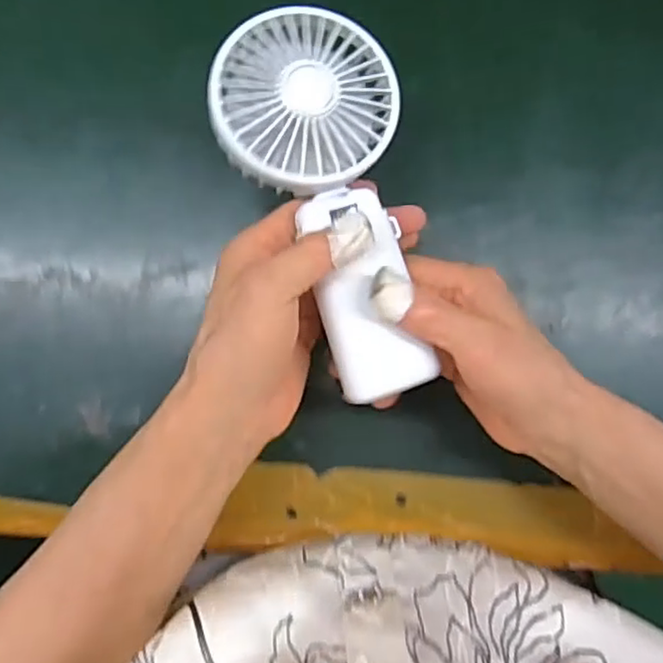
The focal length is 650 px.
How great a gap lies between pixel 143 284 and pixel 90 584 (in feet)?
0.526

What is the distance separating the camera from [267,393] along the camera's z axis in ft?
0.908

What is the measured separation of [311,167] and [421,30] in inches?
6.67

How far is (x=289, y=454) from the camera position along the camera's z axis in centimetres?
37.8

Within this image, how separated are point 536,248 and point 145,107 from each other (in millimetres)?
253

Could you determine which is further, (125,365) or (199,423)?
(125,365)

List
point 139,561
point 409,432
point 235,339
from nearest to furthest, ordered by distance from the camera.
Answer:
point 235,339, point 139,561, point 409,432

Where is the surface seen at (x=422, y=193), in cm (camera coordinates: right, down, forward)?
(5.5, -8.4, 38.2)

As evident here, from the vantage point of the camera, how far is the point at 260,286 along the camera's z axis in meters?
0.257

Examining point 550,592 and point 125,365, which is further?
point 125,365

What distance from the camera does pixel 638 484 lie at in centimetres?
29.7

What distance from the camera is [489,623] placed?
0.289 metres

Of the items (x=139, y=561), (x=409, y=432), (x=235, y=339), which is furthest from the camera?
(x=409, y=432)

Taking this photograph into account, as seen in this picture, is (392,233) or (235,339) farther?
(392,233)

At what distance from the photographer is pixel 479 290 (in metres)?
0.296

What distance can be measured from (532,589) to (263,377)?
14.1 centimetres

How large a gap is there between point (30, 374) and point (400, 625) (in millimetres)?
235

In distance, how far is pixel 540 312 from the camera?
38.2cm

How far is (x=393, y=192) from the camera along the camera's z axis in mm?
382

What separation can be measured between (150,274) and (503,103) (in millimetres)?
241

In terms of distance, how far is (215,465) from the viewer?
0.927 feet

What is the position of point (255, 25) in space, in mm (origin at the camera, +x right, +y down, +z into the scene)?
(-35, -142, 280)

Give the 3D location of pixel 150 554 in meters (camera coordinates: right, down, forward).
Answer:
(-0.074, 0.089, 0.292)
